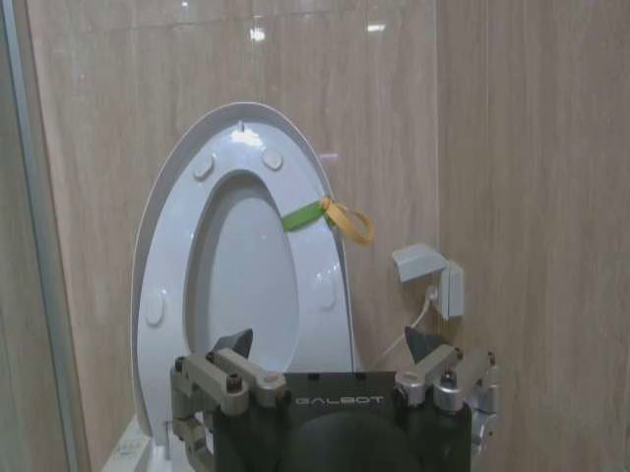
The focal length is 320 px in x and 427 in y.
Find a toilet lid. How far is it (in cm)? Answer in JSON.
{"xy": [220, 270], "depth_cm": 62.0}
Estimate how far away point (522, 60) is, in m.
0.533
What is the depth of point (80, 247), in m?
0.901
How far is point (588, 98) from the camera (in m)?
0.415
